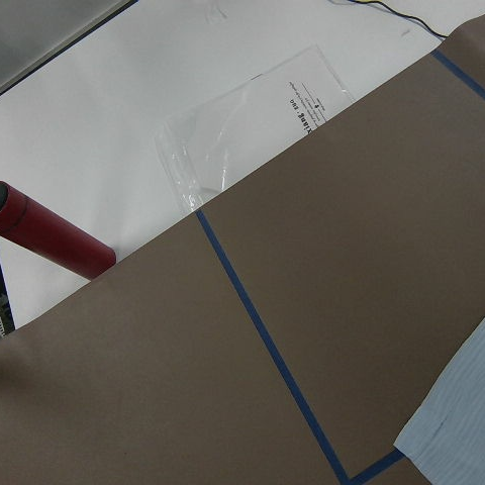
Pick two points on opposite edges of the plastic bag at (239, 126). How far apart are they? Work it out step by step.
True span ~ 34.4 cm
Edges: (168, 173), (330, 68)
Span in pixels = sqrt((330 - 168)**2 + (173 - 68)**2) = 193 px
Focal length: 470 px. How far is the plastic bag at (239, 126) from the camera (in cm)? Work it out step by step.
Depth = focal length * true span / span in pixels = 470 * 34.4 / 193 = 83.8 cm
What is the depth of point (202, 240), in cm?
63.8
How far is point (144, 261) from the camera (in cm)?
65.1
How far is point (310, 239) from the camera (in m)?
0.593
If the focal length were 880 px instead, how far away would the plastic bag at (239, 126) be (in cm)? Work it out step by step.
Depth = focal length * true span / span in pixels = 880 * 34.4 / 193 = 156.8 cm
